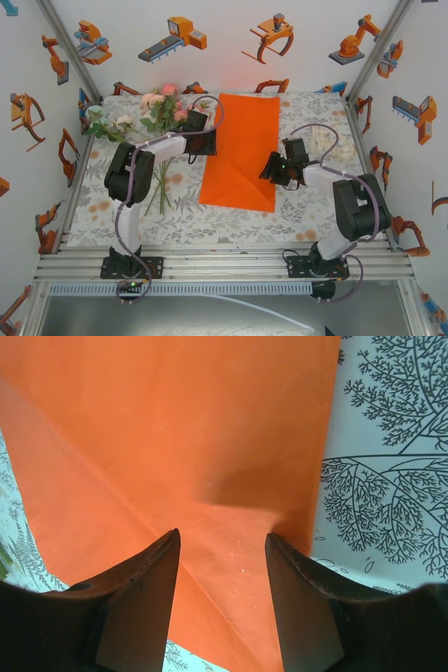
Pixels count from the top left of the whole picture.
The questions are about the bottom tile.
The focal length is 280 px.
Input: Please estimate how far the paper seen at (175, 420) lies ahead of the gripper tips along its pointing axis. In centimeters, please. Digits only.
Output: 5.1
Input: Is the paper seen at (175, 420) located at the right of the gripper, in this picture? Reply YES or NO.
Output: NO.
